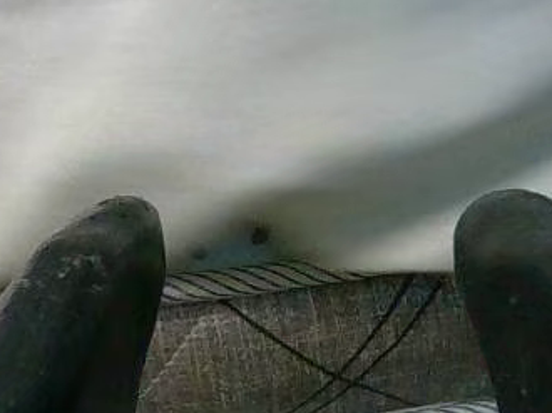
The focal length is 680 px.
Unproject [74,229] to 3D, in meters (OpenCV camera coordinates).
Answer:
(-0.026, 0.003, 0.088)

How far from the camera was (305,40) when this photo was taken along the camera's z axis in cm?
15.2

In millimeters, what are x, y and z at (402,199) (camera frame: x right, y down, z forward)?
(29, -1, 157)

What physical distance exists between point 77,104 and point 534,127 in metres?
0.106

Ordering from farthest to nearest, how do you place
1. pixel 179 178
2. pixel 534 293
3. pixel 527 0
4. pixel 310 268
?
1. pixel 310 268
2. pixel 179 178
3. pixel 527 0
4. pixel 534 293

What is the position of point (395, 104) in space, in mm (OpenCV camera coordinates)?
(26, -22, 149)

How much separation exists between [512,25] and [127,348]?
0.336 ft

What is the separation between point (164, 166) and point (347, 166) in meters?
0.043

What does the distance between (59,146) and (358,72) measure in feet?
0.256

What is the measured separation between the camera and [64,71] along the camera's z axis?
167 mm

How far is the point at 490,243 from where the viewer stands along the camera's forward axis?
91 millimetres

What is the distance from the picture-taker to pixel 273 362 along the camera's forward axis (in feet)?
0.713

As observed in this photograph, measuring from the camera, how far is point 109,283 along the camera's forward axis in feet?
0.249

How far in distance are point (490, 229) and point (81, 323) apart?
5.6 cm

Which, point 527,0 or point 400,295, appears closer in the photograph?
point 527,0

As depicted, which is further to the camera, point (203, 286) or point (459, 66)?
point (203, 286)

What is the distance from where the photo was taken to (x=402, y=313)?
0.218 meters

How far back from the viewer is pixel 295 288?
20.0cm

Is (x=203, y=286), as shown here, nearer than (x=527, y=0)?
No

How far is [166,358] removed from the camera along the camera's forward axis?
0.208m

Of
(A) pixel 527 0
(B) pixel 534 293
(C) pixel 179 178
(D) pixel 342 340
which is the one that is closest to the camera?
(B) pixel 534 293

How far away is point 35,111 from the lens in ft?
0.569

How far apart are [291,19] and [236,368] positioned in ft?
0.373
